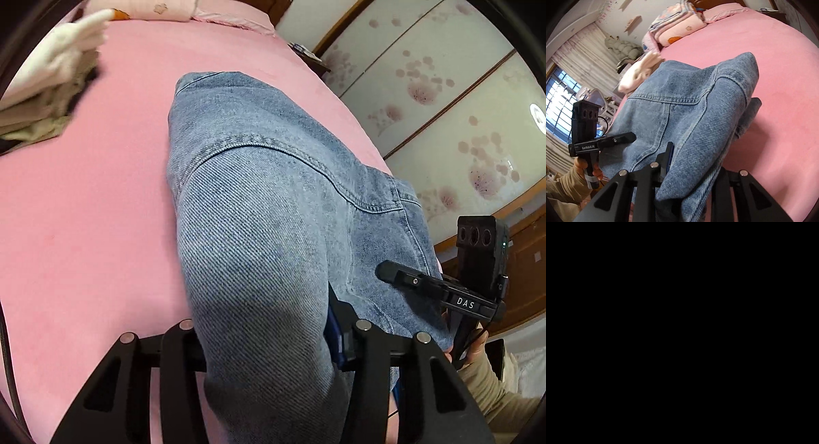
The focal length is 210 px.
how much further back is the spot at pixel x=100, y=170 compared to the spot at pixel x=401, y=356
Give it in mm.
About 161 mm
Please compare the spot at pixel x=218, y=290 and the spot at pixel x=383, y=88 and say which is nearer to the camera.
The spot at pixel x=218, y=290
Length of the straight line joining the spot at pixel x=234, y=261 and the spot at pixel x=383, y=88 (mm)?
About 1785 mm
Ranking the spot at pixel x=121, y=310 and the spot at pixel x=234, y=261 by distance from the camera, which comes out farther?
The spot at pixel x=121, y=310
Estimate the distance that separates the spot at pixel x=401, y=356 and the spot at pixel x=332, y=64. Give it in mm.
About 2284 mm
